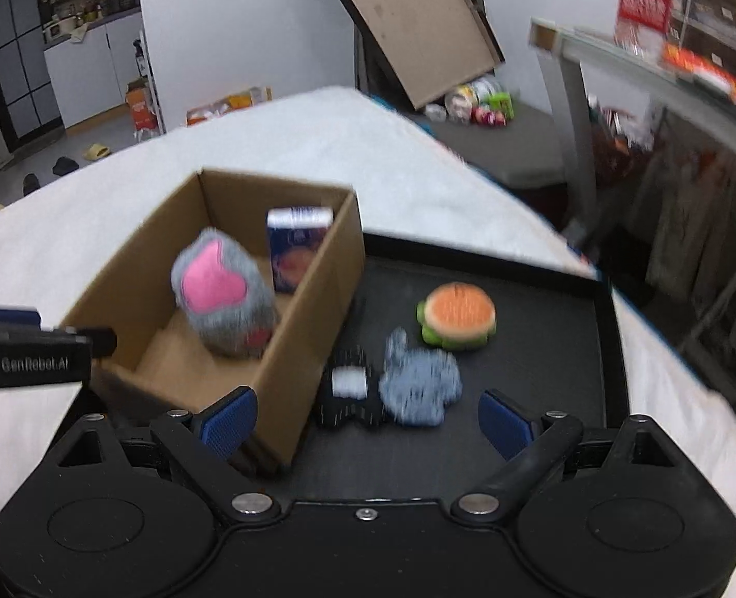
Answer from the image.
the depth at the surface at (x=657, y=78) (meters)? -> Looks like 0.231 m.
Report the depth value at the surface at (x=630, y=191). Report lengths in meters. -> Depth: 0.648 m.
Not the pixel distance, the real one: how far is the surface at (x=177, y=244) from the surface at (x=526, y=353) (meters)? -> I'd say 0.311 m.
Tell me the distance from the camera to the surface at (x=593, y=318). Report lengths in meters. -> It's roughly 0.322 m from the lens.
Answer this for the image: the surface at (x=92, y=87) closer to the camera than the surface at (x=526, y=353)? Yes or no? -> No
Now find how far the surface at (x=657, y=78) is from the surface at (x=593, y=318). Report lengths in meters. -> Straight line: 0.244 m.
